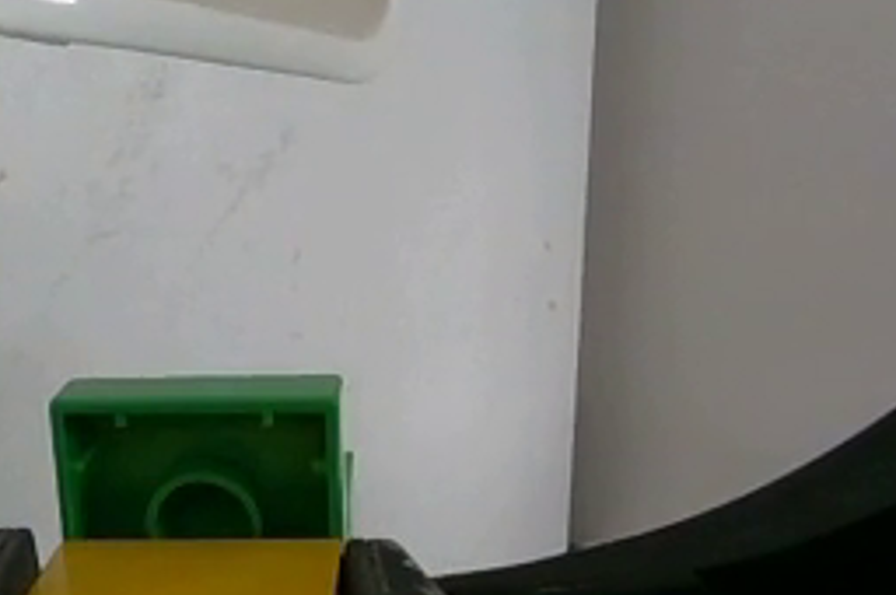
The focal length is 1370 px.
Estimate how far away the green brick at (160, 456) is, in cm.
15.3
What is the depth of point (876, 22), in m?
0.592
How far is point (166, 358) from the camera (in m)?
0.354
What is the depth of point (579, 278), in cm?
64.7
